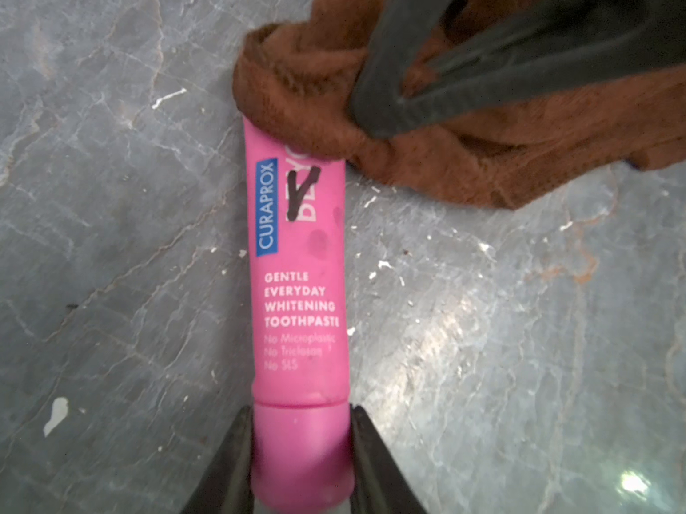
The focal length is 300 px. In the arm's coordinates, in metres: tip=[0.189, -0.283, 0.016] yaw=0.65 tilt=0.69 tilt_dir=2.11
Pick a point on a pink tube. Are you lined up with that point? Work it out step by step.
Pink tube: at (301, 472)
Where the gripper would land if it went straight down: (301, 418)
Offset right in the image ≈ -0.001 m
Offset up in the image ≈ -0.007 m
Image right, in the arm's axes = (cos(yaw), sin(yaw)) = (cos(0.65), sin(0.65)) = (0.796, 0.605)
Image up, in the arm's axes = (-sin(yaw), cos(yaw)) = (-0.605, 0.796)
Move = offset right × image right + offset up × image up = -0.001 × (0.796, 0.605) + (-0.007) × (-0.605, 0.796) = (0.003, -0.006) m
New position = tip + move = (0.189, -0.283) + (0.003, -0.006) = (0.192, -0.289) m
Distance to move = √(0.003² + (-0.006)²) = 0.007 m
Lined up (within 0.02 m)? 0.007 < 0.02, so yes
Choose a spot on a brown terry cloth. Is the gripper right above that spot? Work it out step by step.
Brown terry cloth: at (497, 156)
Where the gripper would land if it went straight down: (301, 418)
Offset right in the image ≈ 0.075 m
Offset up in the image ≈ 0.085 m
Image right, in the arm's axes = (cos(yaw), sin(yaw)) = (cos(0.65), sin(0.65)) = (0.796, 0.605)
Image up, in the arm's axes = (-sin(yaw), cos(yaw)) = (-0.605, 0.796)
Move = offset right × image right + offset up × image up = 0.075 × (0.796, 0.605) + 0.085 × (-0.605, 0.796) = (0.008, 0.113) m
New position = tip + move = (0.189, -0.283) + (0.008, 0.113) = (0.197, -0.170) m
Distance to move = √(0.008² + 0.113²) = 0.113 m
Lined up (within 0.02 m)? 0.113 ≥ 0.02, so no
